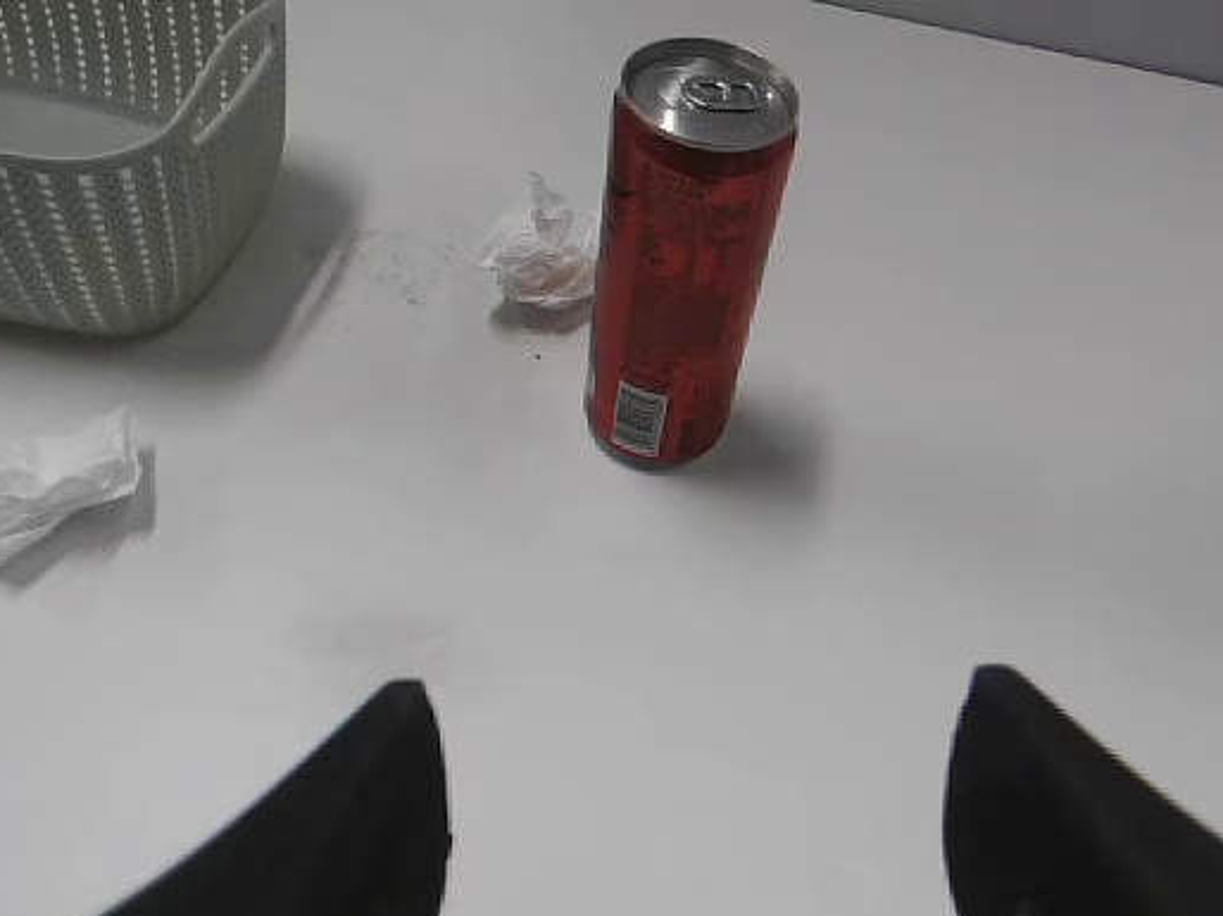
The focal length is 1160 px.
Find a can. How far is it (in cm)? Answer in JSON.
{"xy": [703, 113], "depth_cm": 34.0}
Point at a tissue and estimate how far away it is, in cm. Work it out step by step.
Position in the image: (538, 248)
Endpoints: (514, 300), (575, 215)
Span in the image = √((575 - 514)² + (300 - 215)²) = 105 px
Real span ≈ 4.2 cm
Distance from the camera = focal length · real span / span in the image = 1160 · 4.2 / 105 = 46.4 cm
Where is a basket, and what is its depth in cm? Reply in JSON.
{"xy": [117, 165], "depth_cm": 36.1}
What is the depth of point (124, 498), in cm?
40.0
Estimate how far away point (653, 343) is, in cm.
39.2
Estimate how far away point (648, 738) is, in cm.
37.8
